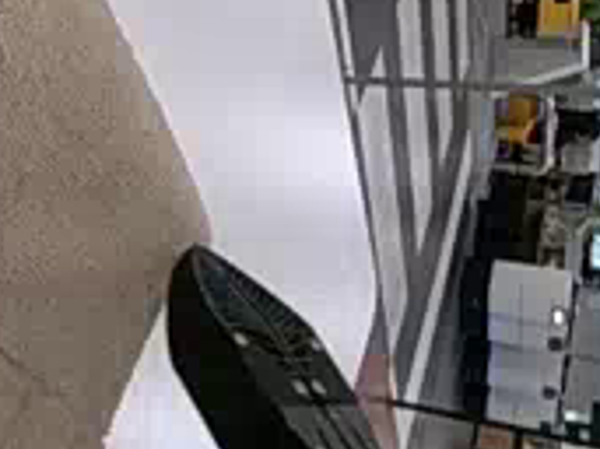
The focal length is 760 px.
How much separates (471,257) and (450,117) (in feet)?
7.103

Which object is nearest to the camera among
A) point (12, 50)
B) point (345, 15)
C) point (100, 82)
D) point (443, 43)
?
point (12, 50)

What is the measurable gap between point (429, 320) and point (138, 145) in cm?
650.5

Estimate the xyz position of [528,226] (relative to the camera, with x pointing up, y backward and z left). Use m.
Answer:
(0.010, -8.451, -2.243)

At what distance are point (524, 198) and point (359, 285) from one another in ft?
26.281

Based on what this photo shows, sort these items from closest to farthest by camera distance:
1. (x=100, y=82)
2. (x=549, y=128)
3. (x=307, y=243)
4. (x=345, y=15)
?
1. (x=100, y=82)
2. (x=307, y=243)
3. (x=345, y=15)
4. (x=549, y=128)

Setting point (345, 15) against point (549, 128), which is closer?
point (345, 15)

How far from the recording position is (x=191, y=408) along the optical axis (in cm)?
44.3

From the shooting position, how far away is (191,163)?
1.311 ft

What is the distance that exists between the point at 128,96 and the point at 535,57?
784.0cm

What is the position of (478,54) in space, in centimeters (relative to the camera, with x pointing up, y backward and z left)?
(158.4, -740.5, -160.0)

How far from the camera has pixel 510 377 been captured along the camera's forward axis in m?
8.400

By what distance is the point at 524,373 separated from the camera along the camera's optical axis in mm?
8355

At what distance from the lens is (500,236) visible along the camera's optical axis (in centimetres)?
848.0

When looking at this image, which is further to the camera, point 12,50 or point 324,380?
point 324,380

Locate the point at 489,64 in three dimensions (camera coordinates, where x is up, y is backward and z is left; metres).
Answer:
(1.527, -7.626, -1.738)

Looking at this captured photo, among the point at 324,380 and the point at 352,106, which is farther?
the point at 352,106

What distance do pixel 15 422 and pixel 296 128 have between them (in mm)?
360

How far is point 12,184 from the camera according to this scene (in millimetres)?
206

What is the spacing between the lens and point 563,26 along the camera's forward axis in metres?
8.058

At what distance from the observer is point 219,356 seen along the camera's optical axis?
10.37 inches

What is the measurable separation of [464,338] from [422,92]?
12.421ft

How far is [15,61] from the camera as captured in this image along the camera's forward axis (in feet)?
0.629
